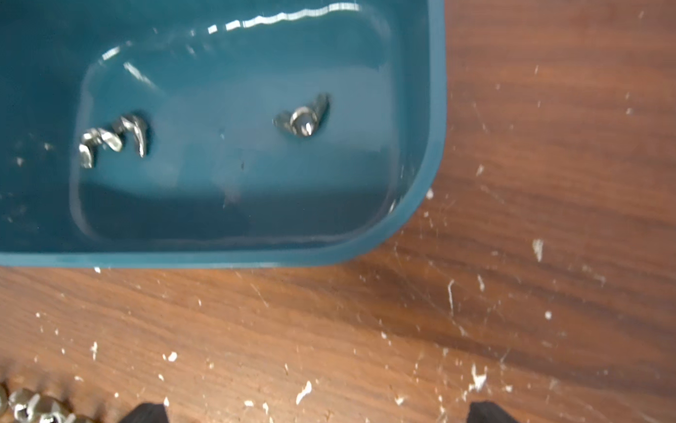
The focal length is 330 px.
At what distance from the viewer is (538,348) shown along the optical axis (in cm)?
16.7

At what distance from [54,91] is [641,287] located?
13.84 inches

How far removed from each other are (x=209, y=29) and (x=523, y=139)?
20.3 centimetres

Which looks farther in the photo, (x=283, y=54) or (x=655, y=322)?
(x=283, y=54)

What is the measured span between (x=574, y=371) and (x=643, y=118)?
0.400 ft

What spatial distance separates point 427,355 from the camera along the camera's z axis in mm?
172

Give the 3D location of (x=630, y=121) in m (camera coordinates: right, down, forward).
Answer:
(0.145, -0.041, 0.186)

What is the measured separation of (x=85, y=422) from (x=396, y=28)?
0.959 feet

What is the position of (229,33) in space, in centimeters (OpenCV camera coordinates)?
(-7.4, -11.1, 22.1)

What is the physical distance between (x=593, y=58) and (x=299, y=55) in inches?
6.30

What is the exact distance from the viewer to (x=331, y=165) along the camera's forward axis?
0.643 feet

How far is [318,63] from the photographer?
0.690 ft

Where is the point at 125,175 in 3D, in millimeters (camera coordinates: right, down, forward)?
(-147, -23, 214)

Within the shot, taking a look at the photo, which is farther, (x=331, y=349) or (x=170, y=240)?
(x=170, y=240)

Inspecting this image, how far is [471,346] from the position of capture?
17.0 centimetres

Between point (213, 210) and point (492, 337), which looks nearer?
point (492, 337)

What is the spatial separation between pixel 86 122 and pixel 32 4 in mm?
67

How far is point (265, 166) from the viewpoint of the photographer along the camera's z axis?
20.2 cm

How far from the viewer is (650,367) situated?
0.526ft

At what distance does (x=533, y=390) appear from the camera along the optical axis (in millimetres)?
163

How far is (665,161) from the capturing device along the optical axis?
0.18 meters
